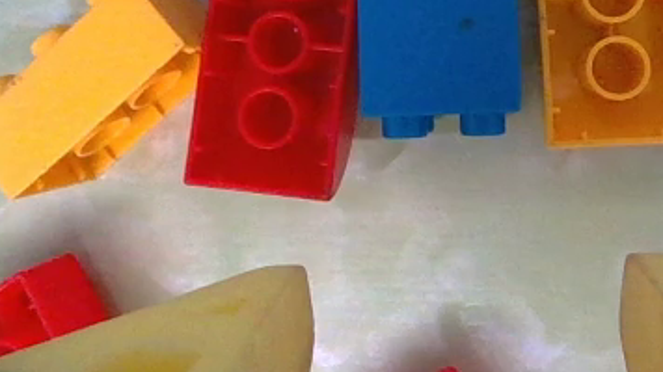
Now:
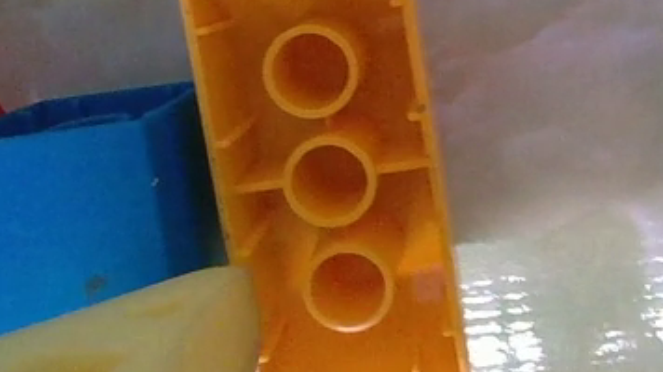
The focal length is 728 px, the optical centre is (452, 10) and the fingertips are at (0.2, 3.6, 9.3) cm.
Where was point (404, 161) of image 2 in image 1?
out of view
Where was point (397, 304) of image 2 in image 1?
[651, 83]
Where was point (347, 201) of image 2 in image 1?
[620, 10]
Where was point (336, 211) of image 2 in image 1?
[614, 13]
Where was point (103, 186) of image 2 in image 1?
out of view
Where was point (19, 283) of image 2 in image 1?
[420, 16]
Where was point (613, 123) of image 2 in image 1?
out of view
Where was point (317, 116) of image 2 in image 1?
out of view
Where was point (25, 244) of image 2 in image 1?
out of view
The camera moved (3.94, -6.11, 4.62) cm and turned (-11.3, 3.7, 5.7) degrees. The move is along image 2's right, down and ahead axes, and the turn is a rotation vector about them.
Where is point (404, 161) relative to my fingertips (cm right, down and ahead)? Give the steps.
Same point in image 1: out of view, so can't triangulate
Estimated depth ≈ 10.6 cm
Right of the camera = (x - centre x) × depth / focal length = (404 - 452) × 10.6 / 728 = -0.7 cm
Down from the camera = (y - centre y) × depth / focal length = (161 - 10) × 10.6 / 728 = 2.2 cm
From the fingertips = (right, down, depth) - fingertips = (-0.7, 2.2, 10.6) - (0.2, 3.6, 9.3) = (-0.9, -1.4, 1.3) cm
Between the fingers? no
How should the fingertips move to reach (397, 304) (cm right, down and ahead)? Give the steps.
Same point in image 1: (651, 83)
Lens distortion: small
Corrected for the turn = (651, 83) rotated by (11.3, -3.7, -5.7) degrees = (601, -78)
Parallax in y = -78 - 304 = -382 px
Pixels from centre = -78 - 10 = -88 px
Depth = (focal length × move down - pixels from centre × move ahead) / parallax = (728 × (-6.11) - (-88) × 4.62) / (-382) = (-4448.08 - (-406.56)) / (-382) = -4041.52 / (-382) = 10.6 cm
Right of the camera = (x - centre x) × depth / focal length = (397 - 452) × 10.6 / 728 = -0.8 cm
Down from the camera = (y - centre y) × depth / focal length = (304 - 10) × 10.6 / 728 = 4.3 cm
From the fingertips = (right, down, depth) - fingertips = (-0.8, 4.3, 10.6) - (0.2, 3.6, 9.3) = (-1.0, 0.7, 1.3) cm
Between the fingers? maybe
